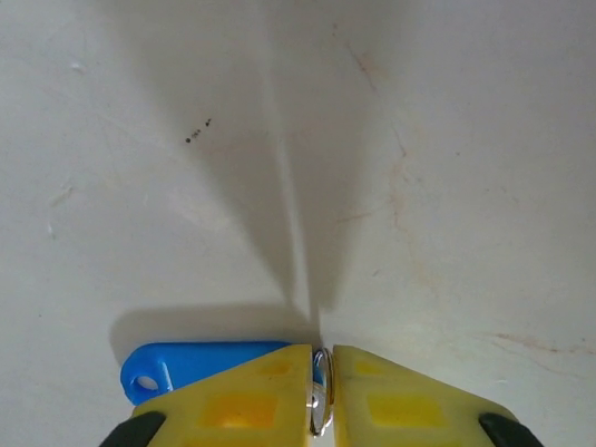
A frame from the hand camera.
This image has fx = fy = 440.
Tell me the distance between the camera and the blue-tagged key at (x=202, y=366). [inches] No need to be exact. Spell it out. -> four inches
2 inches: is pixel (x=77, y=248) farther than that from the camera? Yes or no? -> yes
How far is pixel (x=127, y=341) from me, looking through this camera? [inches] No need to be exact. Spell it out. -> four inches
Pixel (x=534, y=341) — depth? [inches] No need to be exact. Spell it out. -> four inches
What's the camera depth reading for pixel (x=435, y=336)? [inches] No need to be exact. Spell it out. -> four inches
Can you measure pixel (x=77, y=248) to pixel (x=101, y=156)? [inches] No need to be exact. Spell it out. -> one inch
